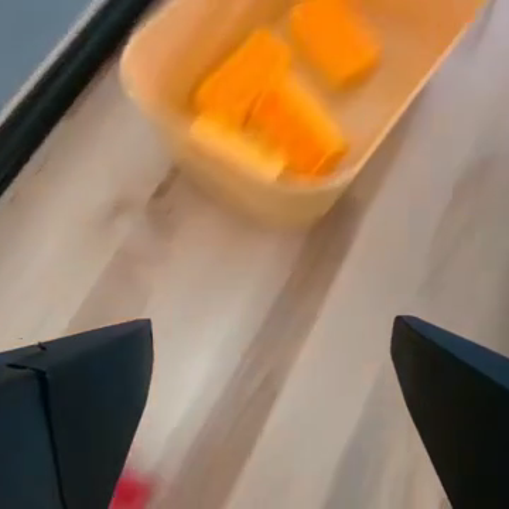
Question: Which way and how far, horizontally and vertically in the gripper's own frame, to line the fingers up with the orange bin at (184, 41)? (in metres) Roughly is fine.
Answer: Move the gripper 0.04 metres left and 0.09 metres up.

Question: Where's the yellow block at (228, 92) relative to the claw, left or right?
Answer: My answer: left.

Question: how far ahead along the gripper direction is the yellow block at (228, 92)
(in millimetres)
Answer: About 230 millimetres.

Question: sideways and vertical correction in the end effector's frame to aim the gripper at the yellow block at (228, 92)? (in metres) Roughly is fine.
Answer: You'd move 0.01 metres left and 0.06 metres up.

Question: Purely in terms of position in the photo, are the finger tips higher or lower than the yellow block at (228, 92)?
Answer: The finger tips are lower in the photo.

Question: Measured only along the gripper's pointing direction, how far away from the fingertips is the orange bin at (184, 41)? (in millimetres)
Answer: That'd be 211 millimetres.

